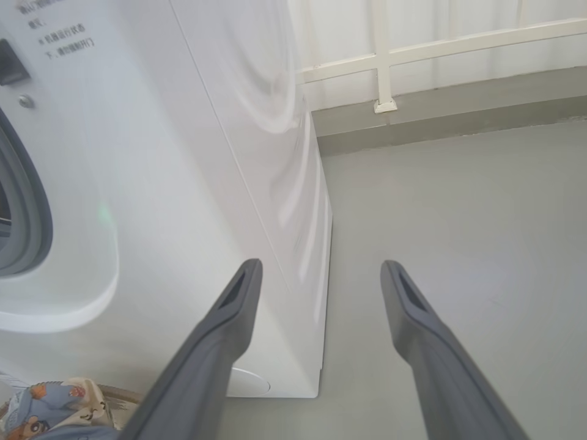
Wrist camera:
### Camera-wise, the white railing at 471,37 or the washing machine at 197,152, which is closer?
washing machine

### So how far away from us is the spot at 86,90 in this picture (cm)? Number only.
15.3

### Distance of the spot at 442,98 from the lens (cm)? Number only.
90.9

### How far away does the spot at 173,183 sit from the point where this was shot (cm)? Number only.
18.3

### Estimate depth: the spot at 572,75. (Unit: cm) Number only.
82.7

